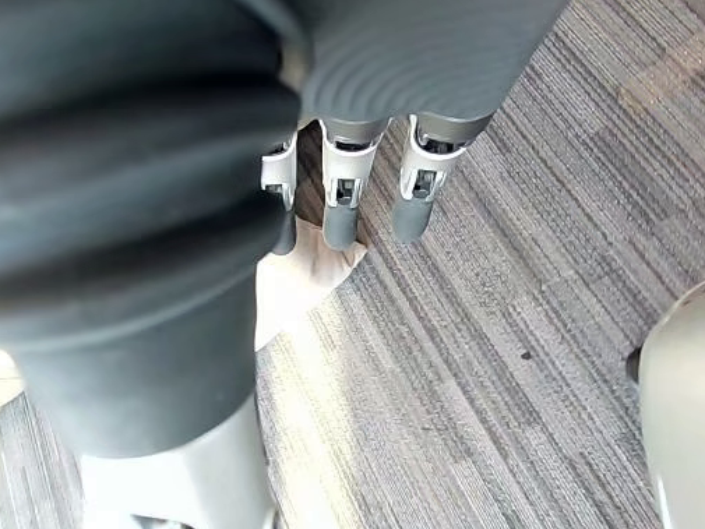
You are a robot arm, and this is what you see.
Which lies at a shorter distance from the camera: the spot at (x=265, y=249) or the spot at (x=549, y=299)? the spot at (x=265, y=249)
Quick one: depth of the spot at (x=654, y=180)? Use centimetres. about 52cm
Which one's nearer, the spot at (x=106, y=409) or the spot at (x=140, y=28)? the spot at (x=140, y=28)
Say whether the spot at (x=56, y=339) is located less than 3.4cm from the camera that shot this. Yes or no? no
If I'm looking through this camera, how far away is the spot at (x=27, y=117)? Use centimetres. about 6cm
